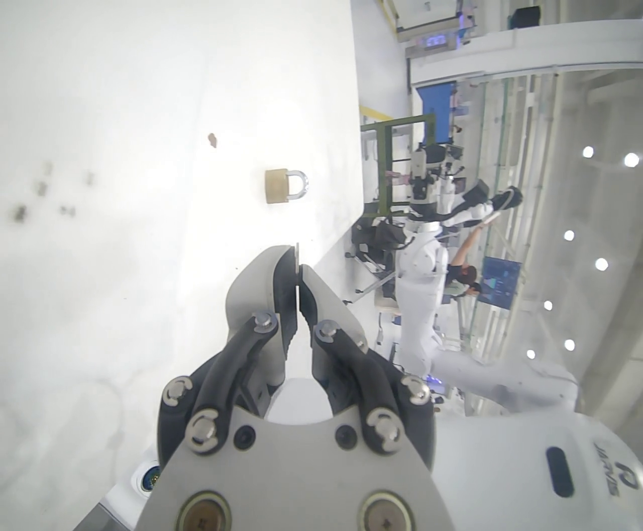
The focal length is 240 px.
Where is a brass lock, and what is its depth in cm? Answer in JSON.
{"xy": [278, 185], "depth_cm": 32.5}
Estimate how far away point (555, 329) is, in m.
3.88
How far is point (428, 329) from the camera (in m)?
0.57
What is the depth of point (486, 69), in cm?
369.6
